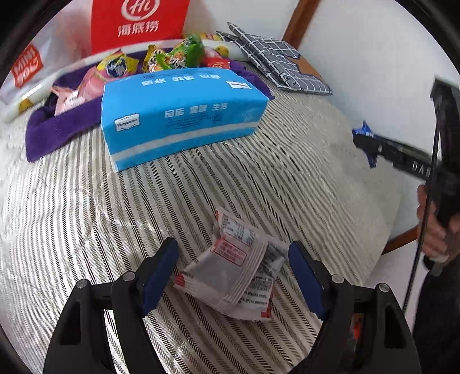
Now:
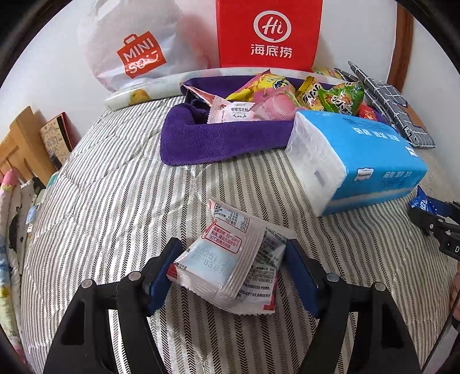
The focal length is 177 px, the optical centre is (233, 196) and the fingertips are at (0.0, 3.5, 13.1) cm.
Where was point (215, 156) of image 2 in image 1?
[54, 145]
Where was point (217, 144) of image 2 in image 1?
[54, 134]
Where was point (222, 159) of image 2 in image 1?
[60, 145]
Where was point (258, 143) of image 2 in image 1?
[82, 123]
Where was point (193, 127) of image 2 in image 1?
[37, 128]
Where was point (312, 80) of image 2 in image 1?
[152, 48]
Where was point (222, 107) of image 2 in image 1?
[65, 100]
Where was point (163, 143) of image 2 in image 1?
[25, 146]
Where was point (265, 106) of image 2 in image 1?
[86, 90]
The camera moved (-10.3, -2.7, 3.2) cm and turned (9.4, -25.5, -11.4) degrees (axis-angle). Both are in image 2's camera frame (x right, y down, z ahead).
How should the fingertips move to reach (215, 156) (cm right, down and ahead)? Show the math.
Same point in image 1: (54, 145)
Lens distortion: too large to triangulate
Depth by eye ≈ 17.1 cm
Right of the camera ≈ -1.9 cm
Down from the camera ≈ -3.9 cm
From the fingertips = (right, down, depth) - fingertips = (-1.9, -3.9, 17.1) - (0.0, 3.5, 13.1) = (-1.9, -7.4, 4.0) cm
Is that point where the fingertips would close? no
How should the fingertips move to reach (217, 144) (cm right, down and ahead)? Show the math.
Same point in image 1: (54, 134)
Lens distortion: too large to triangulate
Depth by eye ≈ 16.3 cm
Right of the camera = (x - centre x) · depth / focal length = (217 - 233) · 16.3 / 177 = -1.5 cm
Down from the camera = (y - centre y) · depth / focal length = (144 - 196) · 16.3 / 177 = -4.8 cm
From the fingertips = (right, down, depth) - fingertips = (-1.5, -4.8, 16.3) - (0.0, 3.5, 13.1) = (-1.5, -8.3, 3.2) cm
Is that point where the fingertips would close? no
